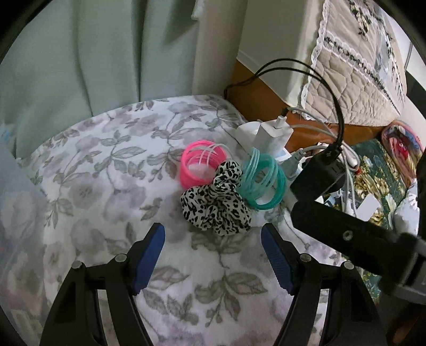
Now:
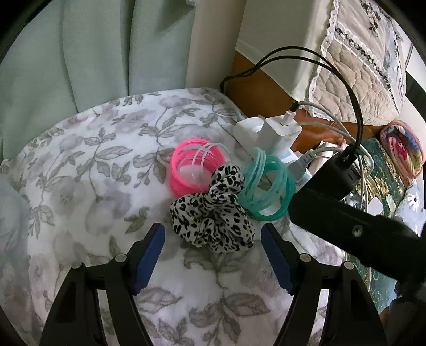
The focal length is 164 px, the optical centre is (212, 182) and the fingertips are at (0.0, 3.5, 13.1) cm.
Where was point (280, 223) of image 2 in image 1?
[275, 213]
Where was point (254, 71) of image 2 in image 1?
[253, 80]
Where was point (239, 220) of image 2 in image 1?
[238, 205]
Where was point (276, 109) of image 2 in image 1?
[273, 113]
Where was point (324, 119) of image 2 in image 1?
[317, 121]
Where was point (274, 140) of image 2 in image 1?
[268, 141]
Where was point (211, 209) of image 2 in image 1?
[215, 197]
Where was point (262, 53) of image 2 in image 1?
[259, 64]
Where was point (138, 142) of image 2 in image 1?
[150, 143]
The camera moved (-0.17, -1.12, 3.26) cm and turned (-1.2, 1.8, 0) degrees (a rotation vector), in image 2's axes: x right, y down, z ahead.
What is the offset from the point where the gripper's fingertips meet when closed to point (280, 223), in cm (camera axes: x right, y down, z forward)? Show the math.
Match in image 1: (275, 213)
Lens distortion: too large to triangulate
Depth by eye ≈ 17.8 cm
Right of the camera ≈ 8.1 cm
Down from the camera ≈ 4.8 cm
From the fingertips = (right, down, depth) - fingertips = (8.1, 4.8, 17.8) - (0.0, 3.5, 13.1) = (8.1, 1.3, 4.7) cm
Between the fingers? no
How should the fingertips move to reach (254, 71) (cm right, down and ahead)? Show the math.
Match in image 1: (253, 80)
Lens distortion: too large to triangulate
Depth by eye ≈ 18.6 cm
Right of the camera ≈ 5.9 cm
Down from the camera ≈ -15.7 cm
From the fingertips = (right, down, depth) - fingertips = (5.9, -15.7, 18.6) - (0.0, 3.5, 13.1) = (5.9, -19.2, 5.5) cm
Between the fingers? no
